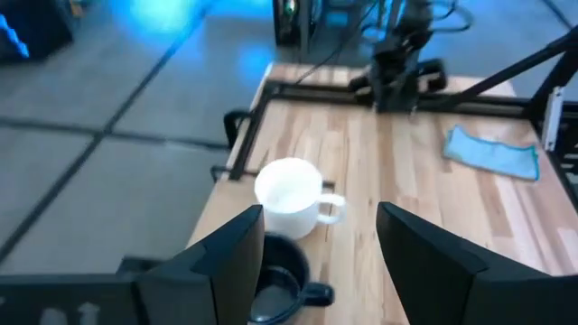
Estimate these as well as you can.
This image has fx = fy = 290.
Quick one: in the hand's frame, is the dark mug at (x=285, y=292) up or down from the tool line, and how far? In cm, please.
Down by 23.6 centimeters.
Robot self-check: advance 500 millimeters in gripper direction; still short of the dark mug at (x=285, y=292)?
No.
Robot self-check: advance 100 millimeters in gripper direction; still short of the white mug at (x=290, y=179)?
Yes.
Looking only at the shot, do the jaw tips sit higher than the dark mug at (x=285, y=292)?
Yes.
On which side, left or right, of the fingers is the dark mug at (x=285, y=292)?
Left.
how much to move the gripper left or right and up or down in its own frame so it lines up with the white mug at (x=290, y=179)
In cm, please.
Left by 1.3 centimeters, then down by 9.8 centimeters.
